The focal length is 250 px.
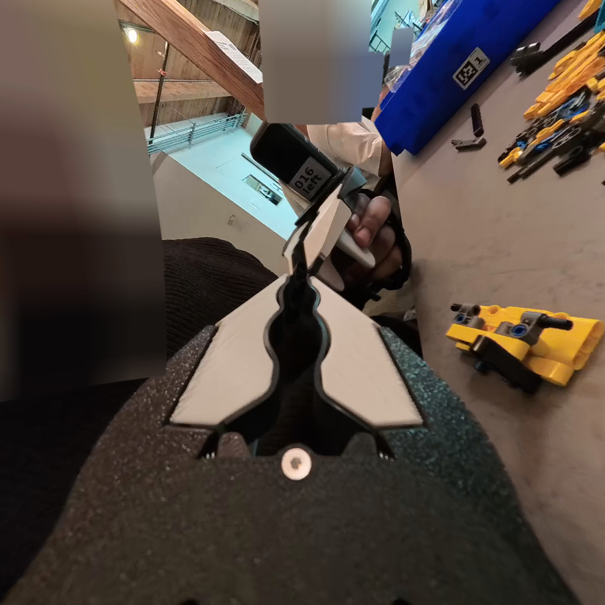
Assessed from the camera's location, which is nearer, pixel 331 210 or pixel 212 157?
pixel 331 210

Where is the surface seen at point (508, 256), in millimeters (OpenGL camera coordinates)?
(139, 31, -172)

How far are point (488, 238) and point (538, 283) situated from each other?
0.067 m

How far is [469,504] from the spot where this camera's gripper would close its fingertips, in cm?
12.1

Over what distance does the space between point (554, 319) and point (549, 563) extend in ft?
0.314

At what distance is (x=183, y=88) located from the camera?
13.040ft

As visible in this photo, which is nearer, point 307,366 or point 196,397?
point 196,397

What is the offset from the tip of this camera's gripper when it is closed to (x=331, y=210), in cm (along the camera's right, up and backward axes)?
(2.0, 4.9, -2.3)

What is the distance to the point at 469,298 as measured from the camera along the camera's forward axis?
0.179 metres

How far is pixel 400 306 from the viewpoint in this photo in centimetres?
27.3

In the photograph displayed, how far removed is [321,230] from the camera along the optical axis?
0.168m

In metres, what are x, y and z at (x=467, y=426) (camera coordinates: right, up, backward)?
(0.041, -0.031, -0.063)

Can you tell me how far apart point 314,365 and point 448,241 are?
174 millimetres

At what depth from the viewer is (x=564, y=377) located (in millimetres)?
106

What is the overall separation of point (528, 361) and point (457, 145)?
32.8 centimetres

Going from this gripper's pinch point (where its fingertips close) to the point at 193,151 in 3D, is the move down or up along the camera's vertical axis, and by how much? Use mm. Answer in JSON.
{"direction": "up", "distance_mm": 2563}

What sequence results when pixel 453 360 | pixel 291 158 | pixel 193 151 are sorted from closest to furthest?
1. pixel 453 360
2. pixel 291 158
3. pixel 193 151

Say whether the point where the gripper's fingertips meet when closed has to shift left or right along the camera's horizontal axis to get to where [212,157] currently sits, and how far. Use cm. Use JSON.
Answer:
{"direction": "left", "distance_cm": 160.7}

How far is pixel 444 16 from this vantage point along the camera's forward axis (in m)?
0.481

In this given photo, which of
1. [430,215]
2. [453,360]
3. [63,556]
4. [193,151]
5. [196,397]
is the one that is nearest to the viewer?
[63,556]

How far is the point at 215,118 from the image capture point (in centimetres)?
495.0

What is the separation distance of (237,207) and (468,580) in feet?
14.878

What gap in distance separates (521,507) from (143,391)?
5.64 inches

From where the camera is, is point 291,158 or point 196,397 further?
point 291,158

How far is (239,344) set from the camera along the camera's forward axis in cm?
8.7

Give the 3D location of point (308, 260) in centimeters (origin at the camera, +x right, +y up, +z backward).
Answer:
(0.3, 2.6, -15.7)

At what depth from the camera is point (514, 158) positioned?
0.218m
